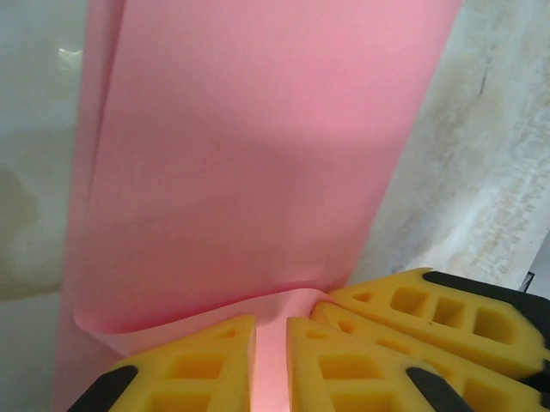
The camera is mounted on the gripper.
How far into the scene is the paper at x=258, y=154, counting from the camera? About 3.0 in.
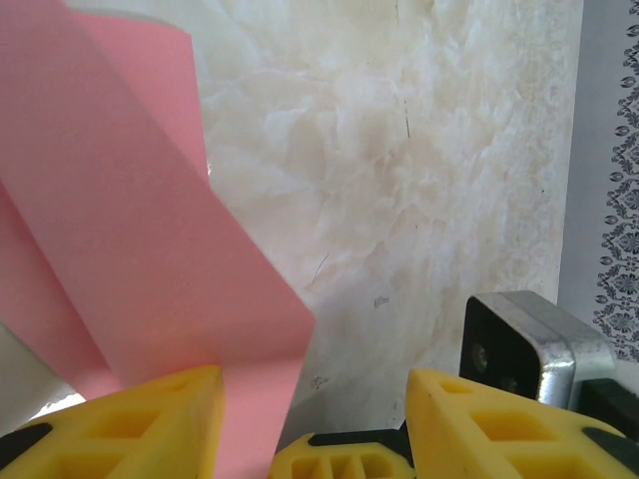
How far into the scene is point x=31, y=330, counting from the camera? About 3.5 in.
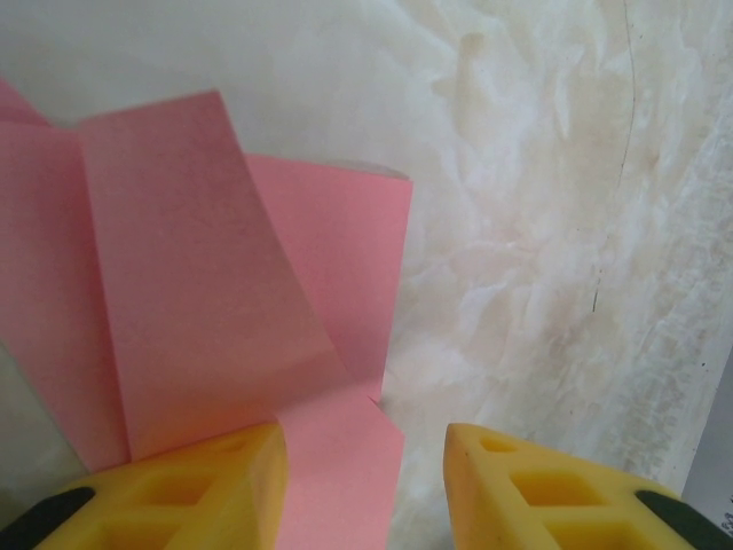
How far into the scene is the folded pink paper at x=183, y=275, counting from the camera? About 2.8 in.
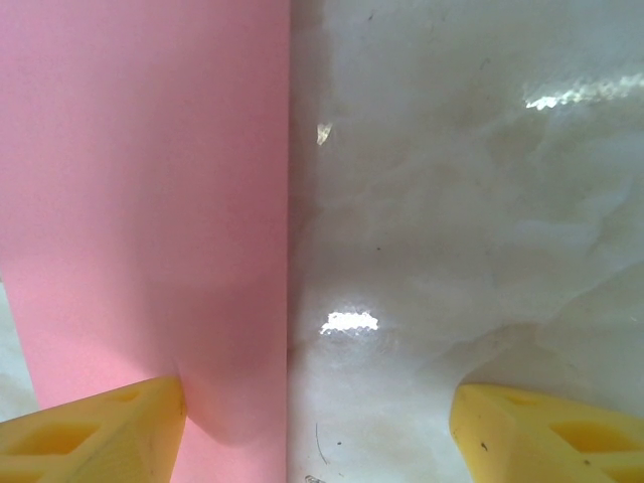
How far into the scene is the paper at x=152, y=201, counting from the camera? About 3.3 in.
